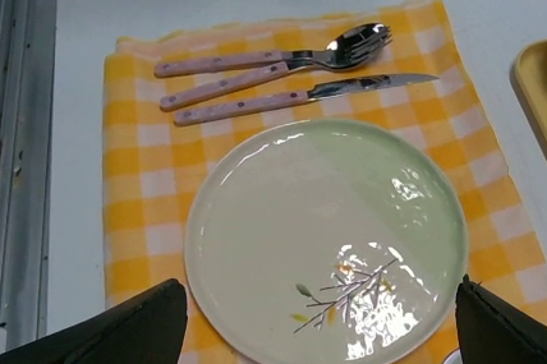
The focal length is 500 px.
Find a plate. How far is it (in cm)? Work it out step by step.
Position in the image: (325, 235)
Edge pixels: (188, 276), (464, 221)
Size in pixels = √((464 − 188)² + (276 − 221)²) = 281 px
True size ≈ 20.9 cm
Depth = focal length × true size / size in pixels = 500 × 20.9 / 281 = 37.2 cm
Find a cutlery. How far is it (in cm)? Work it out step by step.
Position in the image: (380, 82)
Edge pixels: (174, 119), (420, 74)
Size in pixels = √((420 − 174)² + (119 − 74)²) = 250 px
True size ≈ 22.2 cm
Depth = focal length × true size / size in pixels = 500 × 22.2 / 250 = 44.4 cm
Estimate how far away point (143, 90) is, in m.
0.439
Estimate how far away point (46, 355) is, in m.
0.088
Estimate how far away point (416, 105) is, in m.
0.441
